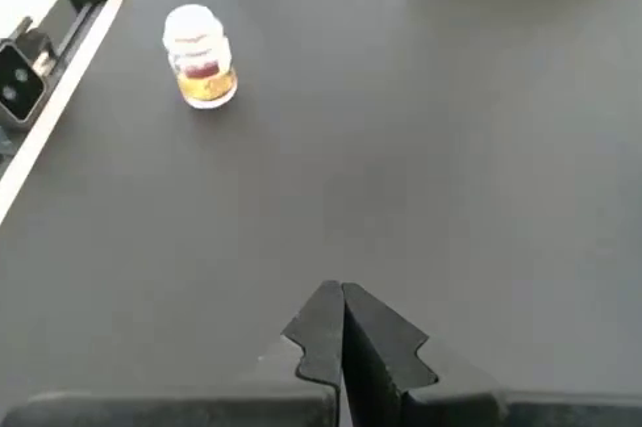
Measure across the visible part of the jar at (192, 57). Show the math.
Physical span ≈ 4.1 cm
Edges: (170, 64), (229, 47)
Span in pixels = sqrt((229 - 170)^2 + (64 - 47)^2) = 61 px
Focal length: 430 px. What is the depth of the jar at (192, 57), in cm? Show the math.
Depth = focal length * physical span / span in pixels = 430 * 4.1 / 61 = 28.9 cm
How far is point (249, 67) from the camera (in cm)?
33.3
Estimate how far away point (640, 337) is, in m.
0.219
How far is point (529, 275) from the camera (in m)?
0.239
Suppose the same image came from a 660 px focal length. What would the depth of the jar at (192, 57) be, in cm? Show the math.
Depth = focal length * physical span / span in pixels = 660 * 4.1 / 61 = 44.4 cm
